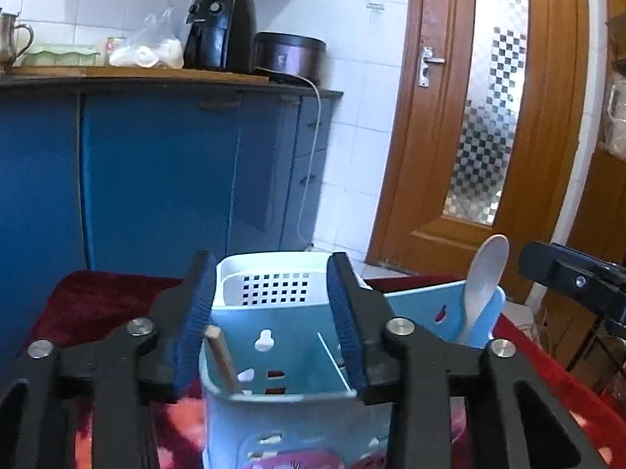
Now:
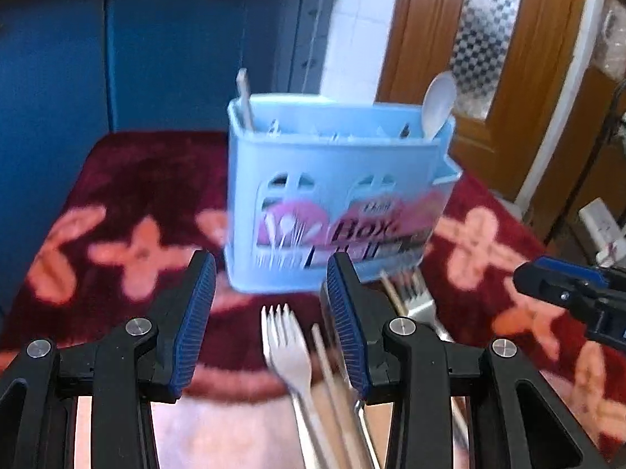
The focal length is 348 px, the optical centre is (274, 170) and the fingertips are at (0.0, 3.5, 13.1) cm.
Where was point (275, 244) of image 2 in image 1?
out of view
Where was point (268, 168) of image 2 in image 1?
[256, 426]
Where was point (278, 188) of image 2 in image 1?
[270, 441]
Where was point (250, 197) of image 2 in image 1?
[231, 448]
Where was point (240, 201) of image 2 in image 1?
[217, 446]
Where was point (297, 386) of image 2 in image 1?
out of view
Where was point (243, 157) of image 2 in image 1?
[222, 413]
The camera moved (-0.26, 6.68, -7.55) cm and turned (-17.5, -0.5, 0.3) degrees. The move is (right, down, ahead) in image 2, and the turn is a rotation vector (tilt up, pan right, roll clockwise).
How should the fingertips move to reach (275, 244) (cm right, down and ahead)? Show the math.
In image 1: out of view, so can't triangulate
Estimated depth ≈ 24.8 cm
Right of the camera = (x - centre x) * depth / focal length = (275 - 274) * 24.8 / 348 = 0.1 cm
Down from the camera = (y - centre y) * depth / focal length = (244 - 170) * 24.8 / 348 = 5.3 cm
Offset = (right, down, depth) - fingertips = (0.1, 5.3, 24.8) - (0.0, 3.5, 13.1) = (0.1, 1.8, 11.7) cm
Would closing now pinch that exact spot? no
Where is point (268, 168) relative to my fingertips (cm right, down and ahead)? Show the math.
In image 1: (256, 426)
Lens distortion: too large to triangulate
Estimated depth ≈ 21.6 cm
Right of the camera = (x - centre x) * depth / focal length = (268 - 274) * 21.6 / 348 = -0.4 cm
Down from the camera = (y - centre y) * depth / focal length = (168 - 170) * 21.6 / 348 = -0.1 cm
Offset = (right, down, depth) - fingertips = (-0.4, -0.1, 21.6) - (0.0, 3.5, 13.1) = (-0.4, -3.6, 8.5) cm
Would closing now pinch that exact spot? no
